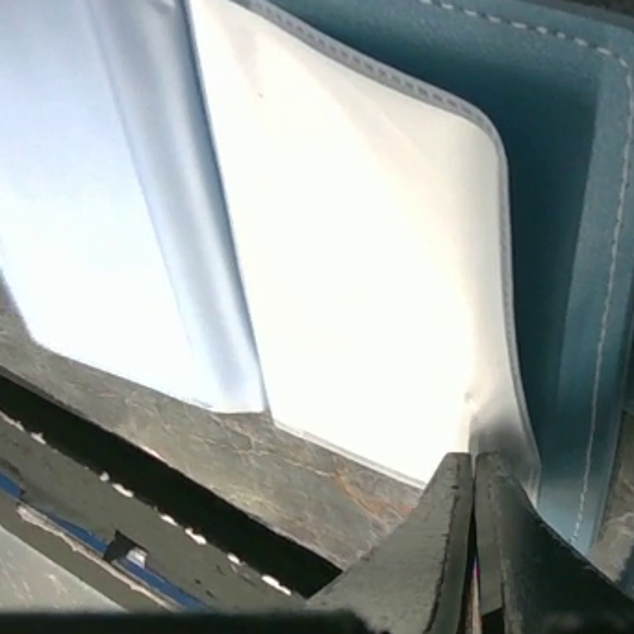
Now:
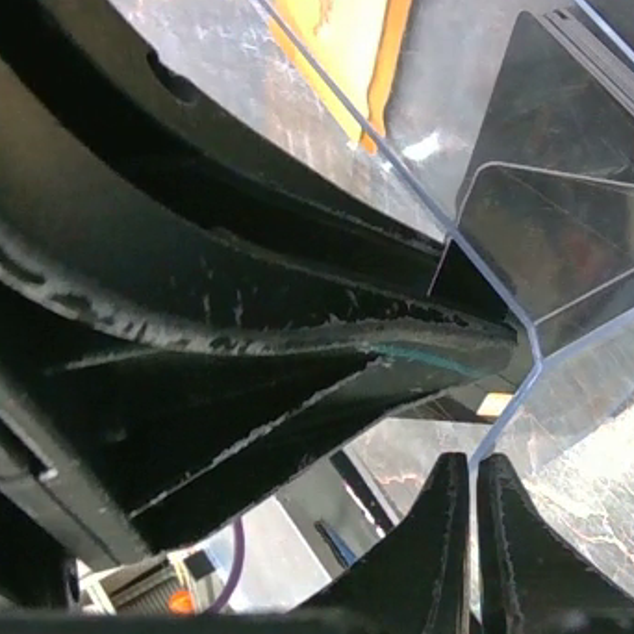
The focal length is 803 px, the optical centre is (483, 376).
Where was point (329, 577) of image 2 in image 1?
out of view
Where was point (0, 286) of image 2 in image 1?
out of view
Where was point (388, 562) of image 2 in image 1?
on the gripper
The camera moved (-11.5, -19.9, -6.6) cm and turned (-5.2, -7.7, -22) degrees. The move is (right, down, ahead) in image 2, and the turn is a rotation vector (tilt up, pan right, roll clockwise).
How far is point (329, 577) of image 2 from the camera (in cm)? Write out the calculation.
In image 1: out of view, so can't triangulate
Depth ≈ 50.6 cm
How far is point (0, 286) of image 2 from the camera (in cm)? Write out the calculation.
In image 1: out of view, so can't triangulate
Depth ≈ 8.0 cm
